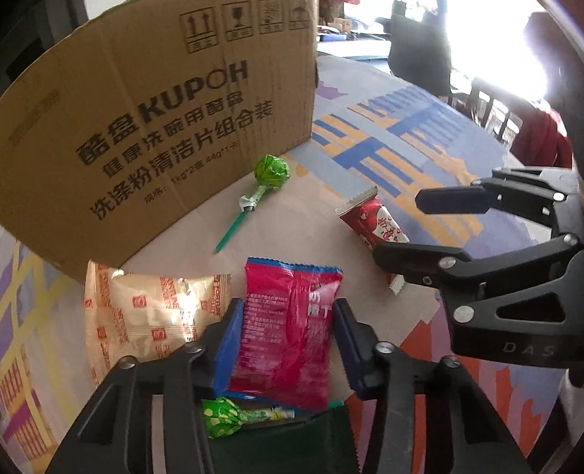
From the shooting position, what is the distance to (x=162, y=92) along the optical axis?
8.4 cm

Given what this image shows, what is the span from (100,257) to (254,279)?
109 mm

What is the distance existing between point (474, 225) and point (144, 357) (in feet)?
0.799

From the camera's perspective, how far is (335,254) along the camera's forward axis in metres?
0.144

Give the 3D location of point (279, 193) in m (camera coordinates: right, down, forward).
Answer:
(-0.009, -0.032, 0.170)

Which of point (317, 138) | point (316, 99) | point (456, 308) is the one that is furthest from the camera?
point (316, 99)

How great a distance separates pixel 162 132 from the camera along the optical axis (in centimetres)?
10.1

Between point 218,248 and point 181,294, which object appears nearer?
point 181,294

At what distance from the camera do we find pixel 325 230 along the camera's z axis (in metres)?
0.153

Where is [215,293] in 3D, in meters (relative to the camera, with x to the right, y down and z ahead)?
(-0.041, 0.030, 0.118)

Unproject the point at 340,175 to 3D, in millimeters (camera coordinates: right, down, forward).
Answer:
(39, -49, 179)

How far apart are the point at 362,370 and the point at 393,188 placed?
146 mm

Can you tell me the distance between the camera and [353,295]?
130mm

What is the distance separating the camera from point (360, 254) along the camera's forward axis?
0.471 feet

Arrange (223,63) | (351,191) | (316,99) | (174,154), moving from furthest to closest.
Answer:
1. (316,99)
2. (351,191)
3. (174,154)
4. (223,63)

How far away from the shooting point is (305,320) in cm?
10.9

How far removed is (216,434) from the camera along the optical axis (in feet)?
0.247

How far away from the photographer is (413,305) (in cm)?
12.5

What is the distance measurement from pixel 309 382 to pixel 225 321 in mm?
49

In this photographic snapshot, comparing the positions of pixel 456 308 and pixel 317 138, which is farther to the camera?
pixel 317 138

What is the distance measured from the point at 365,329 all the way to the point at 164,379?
0.270ft

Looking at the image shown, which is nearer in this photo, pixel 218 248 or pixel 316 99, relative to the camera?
pixel 218 248

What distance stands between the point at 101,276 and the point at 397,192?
0.205 metres
